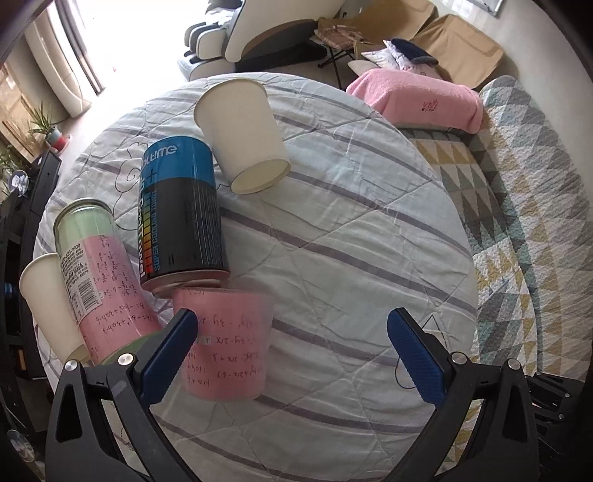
1. distance from the point at column 196, row 119 to the round cloth-covered table near column 351, row 230? In cm, please. Leave out the unit.
18
2. distance from the pink cushion near column 418, row 98 to the point at column 436, row 111? In cm, please. Leave out the unit.
13
3. distance from the pink-green can near column 96, row 274 to the pink cup near column 226, row 343? In cm, please. Leave out the unit.
10
4. distance from the blue-black can near column 181, row 215 to the point at column 175, row 290? In cm, please. Leave out the unit.
5
5. distance from the point at column 355, row 399 to the point at column 245, row 315? In cm, please. Leave out the unit.
12
6. distance from the point at column 133, row 343 to the point at column 209, row 375? In cm, please. Leave out the unit.
5
7. Between the point at column 436, row 111 and the pink cup near column 226, row 343, which is at greater depth?
point at column 436, row 111
8. Estimate the camera's range to the pink cushion near column 418, row 98. In cm, please. Leave out the unit.
56
